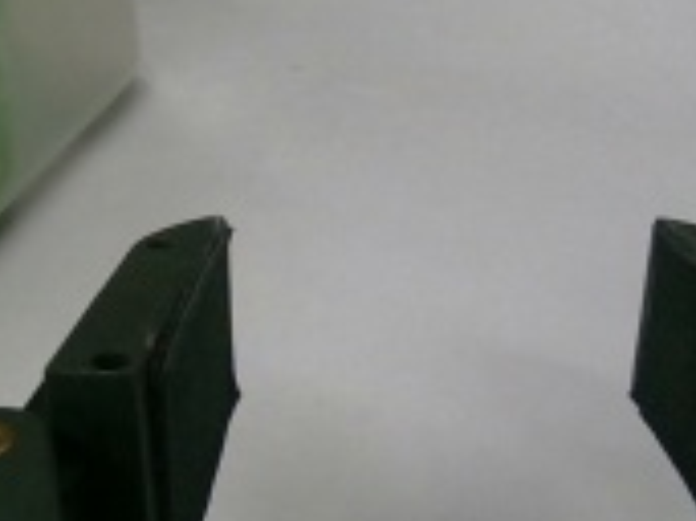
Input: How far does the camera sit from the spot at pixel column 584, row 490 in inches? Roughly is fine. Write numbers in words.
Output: Five inches
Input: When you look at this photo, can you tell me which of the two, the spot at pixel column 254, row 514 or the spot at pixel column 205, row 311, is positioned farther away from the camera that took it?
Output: The spot at pixel column 254, row 514
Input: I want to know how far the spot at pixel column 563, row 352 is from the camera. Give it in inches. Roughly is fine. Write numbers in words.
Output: Six inches
